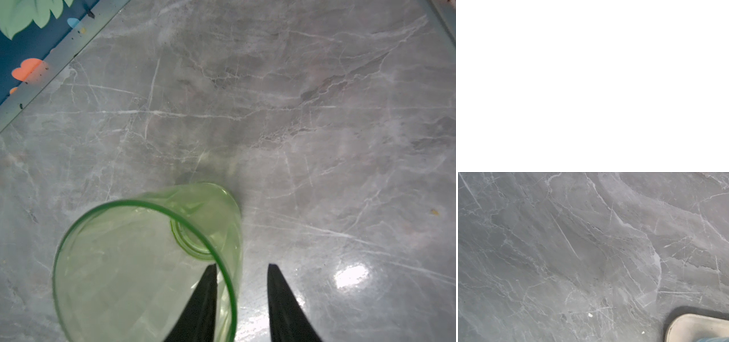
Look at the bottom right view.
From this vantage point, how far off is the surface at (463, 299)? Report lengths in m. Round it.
0.24
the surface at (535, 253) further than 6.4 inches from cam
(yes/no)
Yes.
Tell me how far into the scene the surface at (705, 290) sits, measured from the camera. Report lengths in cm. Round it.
27
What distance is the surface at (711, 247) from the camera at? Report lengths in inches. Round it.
11
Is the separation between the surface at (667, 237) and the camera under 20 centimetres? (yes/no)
No.
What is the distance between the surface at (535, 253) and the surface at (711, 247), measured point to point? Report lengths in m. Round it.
0.25
